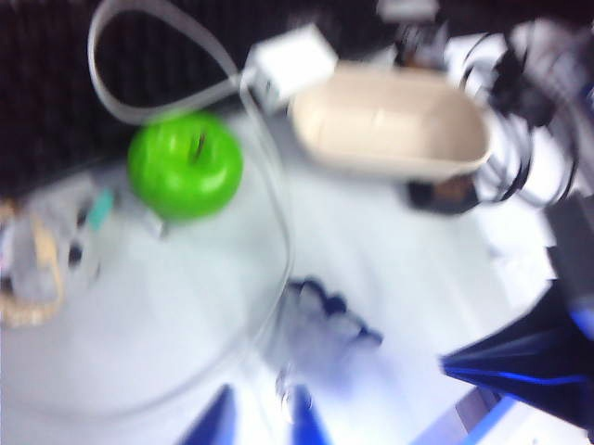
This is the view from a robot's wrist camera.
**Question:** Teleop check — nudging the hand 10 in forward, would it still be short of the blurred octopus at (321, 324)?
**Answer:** No.

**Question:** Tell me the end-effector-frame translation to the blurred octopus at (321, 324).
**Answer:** You'd move 2.2 cm right, 17.2 cm down and 21.1 cm forward.

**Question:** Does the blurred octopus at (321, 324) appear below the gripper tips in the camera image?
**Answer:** No.

